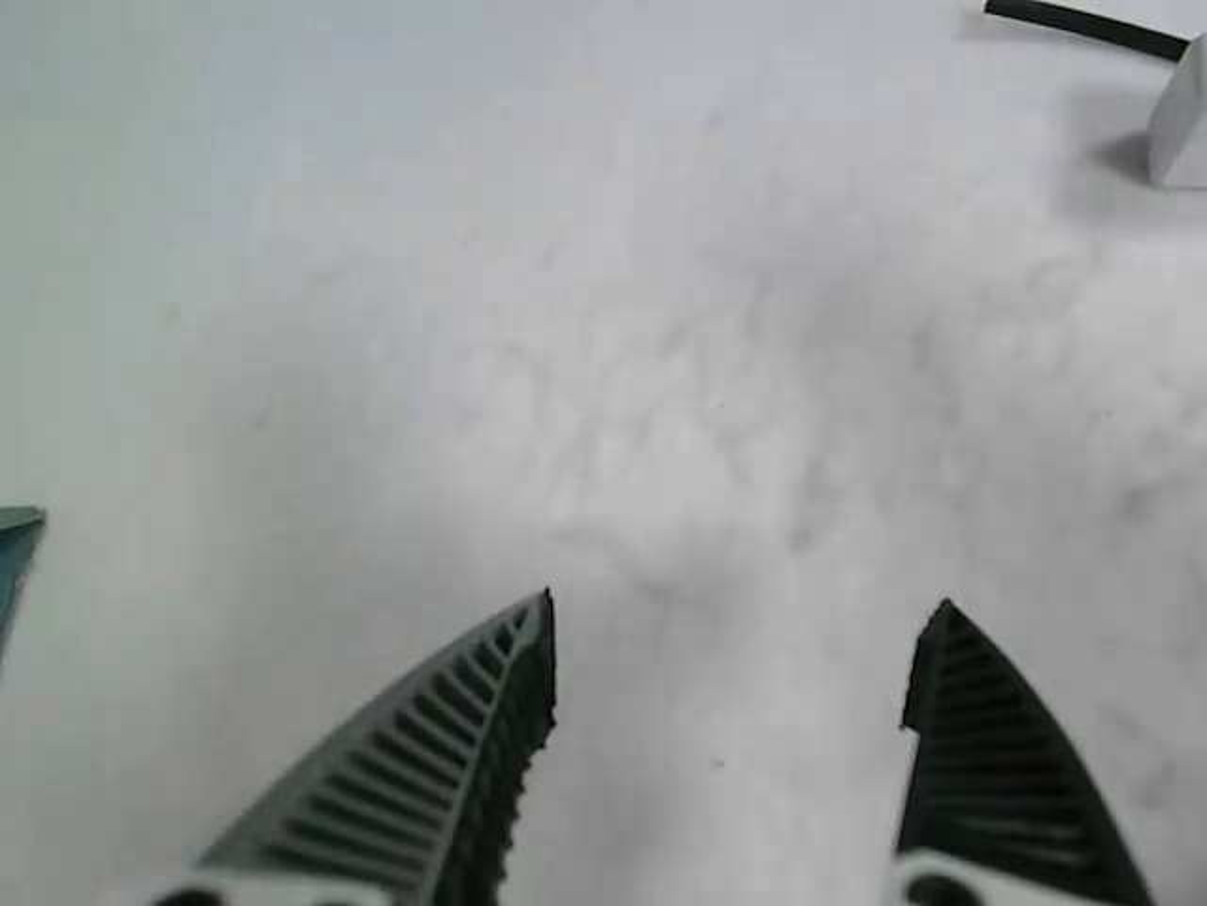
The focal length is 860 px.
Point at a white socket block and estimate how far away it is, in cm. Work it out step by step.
Position in the image: (1179, 117)
Edges: (1177, 65), (1177, 187)
Span in the image = 187 - 65 = 122 px
Physical span ≈ 2.4 cm
Depth = focal length · physical span / span in the image = 860 · 2.4 / 122 = 16.9 cm
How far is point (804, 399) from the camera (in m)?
0.166
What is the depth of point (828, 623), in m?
0.152
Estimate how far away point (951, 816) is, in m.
0.087
